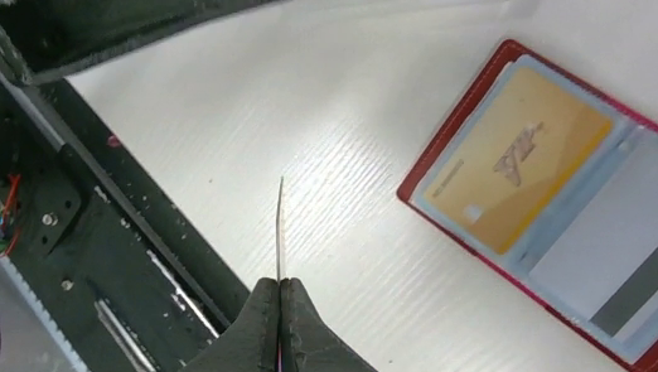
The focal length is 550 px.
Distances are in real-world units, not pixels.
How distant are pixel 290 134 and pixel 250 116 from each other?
0.106 feet

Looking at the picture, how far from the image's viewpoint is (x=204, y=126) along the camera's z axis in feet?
1.23

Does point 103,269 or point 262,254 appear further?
point 103,269

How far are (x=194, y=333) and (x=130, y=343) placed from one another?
0.06 meters

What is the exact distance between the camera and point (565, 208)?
0.29m

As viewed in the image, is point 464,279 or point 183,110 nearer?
point 464,279

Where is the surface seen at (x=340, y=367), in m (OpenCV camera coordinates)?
(0.002, 0.028, 0.083)

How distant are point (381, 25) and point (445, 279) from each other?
15.2 cm

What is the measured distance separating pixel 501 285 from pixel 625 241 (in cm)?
6.4

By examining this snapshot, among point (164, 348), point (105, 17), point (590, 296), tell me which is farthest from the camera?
point (164, 348)

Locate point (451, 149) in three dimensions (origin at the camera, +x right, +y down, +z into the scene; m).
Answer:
(0.066, -0.019, 0.305)

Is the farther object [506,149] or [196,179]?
[196,179]

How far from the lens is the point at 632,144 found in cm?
27.5

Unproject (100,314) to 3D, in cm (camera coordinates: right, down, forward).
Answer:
(-17.8, 10.0, 40.4)

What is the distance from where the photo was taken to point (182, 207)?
0.38 metres

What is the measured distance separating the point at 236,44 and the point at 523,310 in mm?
241

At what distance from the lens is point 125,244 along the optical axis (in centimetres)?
39.9

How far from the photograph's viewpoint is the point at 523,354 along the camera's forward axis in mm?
300

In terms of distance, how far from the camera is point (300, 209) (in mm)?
349

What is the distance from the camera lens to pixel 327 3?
29.9cm

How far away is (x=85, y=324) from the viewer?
0.41m

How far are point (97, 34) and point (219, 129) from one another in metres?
0.22

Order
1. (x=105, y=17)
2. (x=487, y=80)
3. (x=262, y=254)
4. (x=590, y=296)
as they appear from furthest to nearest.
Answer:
(x=262, y=254), (x=487, y=80), (x=590, y=296), (x=105, y=17)
